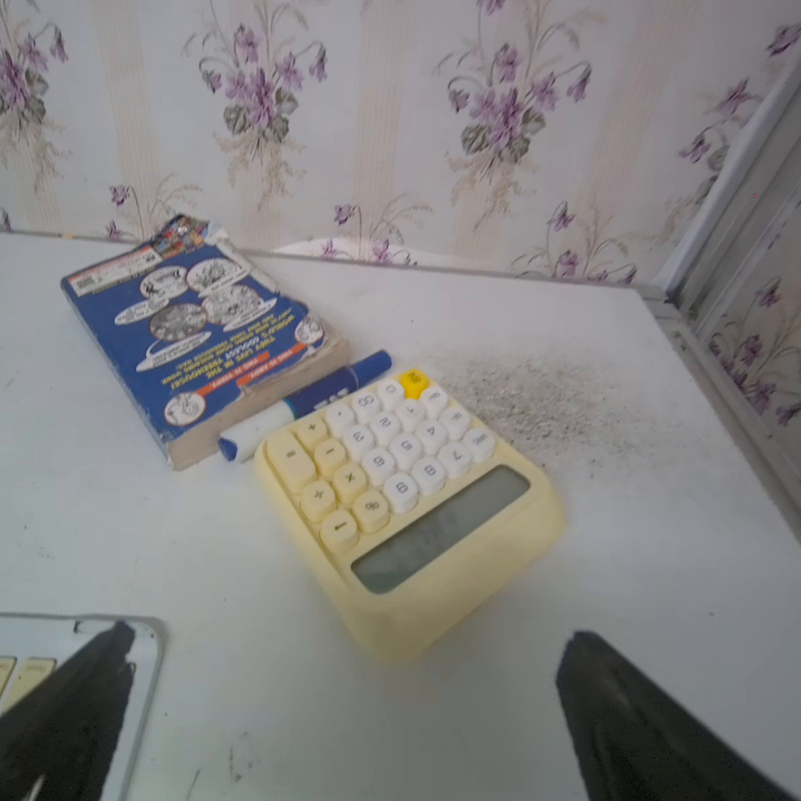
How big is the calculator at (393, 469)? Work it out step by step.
Physical size ≈ 12.7 cm
Edge pixels: (346, 396), (481, 604)
Size in the image = sqrt((481 - 346)^2 + (604 - 396)^2) = 248 px
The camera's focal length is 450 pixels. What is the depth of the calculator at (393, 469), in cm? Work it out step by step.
Depth = focal length * physical size / size in the image = 450 * 12.7 / 248 = 23.0 cm
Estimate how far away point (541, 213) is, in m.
0.446
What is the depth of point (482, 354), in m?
0.347
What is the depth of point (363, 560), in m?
0.207
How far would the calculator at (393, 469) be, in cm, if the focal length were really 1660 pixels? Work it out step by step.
Depth = focal length * physical size / size in the image = 1660 * 12.7 / 248 = 85.0 cm
